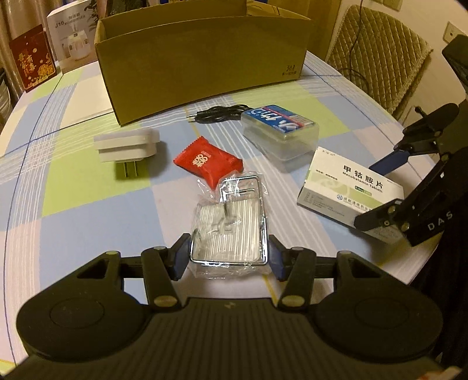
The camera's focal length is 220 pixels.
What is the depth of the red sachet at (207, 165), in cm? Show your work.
Real span: about 3.6 cm
Edge pixels: (200, 176), (219, 148)
Span in the image = sqrt((219 - 200)^2 + (176 - 148)^2) = 34 px
Distance = focal length * real span / span in the image = 220 * 3.6 / 34 = 23.3 cm
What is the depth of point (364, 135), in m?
0.292
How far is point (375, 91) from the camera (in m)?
0.698
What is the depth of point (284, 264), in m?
0.100
